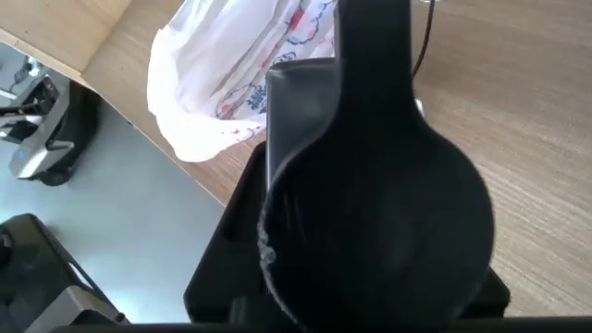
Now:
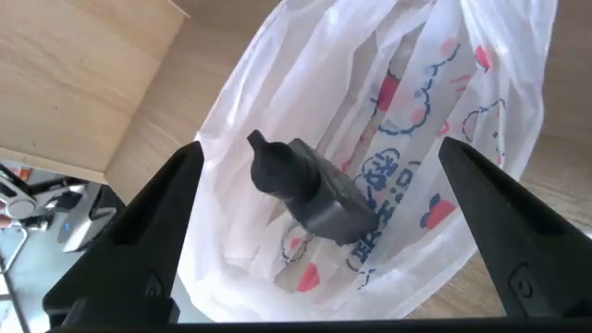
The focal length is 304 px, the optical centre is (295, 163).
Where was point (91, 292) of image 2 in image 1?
on the gripper
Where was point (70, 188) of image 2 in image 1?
[26, 117]
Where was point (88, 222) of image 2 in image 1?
[44, 152]
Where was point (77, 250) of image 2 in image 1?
[29, 178]
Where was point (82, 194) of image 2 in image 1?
[39, 126]
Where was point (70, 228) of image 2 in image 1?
[24, 156]
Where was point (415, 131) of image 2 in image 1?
[306, 42]
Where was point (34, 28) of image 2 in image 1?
out of view
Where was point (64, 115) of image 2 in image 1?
[53, 14]
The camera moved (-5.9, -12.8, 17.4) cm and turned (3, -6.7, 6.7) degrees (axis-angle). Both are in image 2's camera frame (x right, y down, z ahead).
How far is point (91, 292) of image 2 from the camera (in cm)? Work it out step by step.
Match in image 1: it moves with the camera, so can't triangulate
Depth ≈ 6.2 cm
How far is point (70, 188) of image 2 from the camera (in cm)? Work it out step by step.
Match in image 1: (26, 117)
Lens distortion: small
With the camera's turn undone = (26, 117) rotated by (-3, 6.7, -6.7) degrees = (82, 163)
Disparity in y = 163 − 188 = -25 px
Pixels from centre = 163 − 163 = 0 px
Depth = (focal length × move down − pixels from centre × move ahead) ÷ disparity = (304 × (-12.8) − 0 × 17.4) ÷ (-25) = (-3891.2 − 0) ÷ (-25) = -3891.2 ÷ (-25) = 155.6 cm
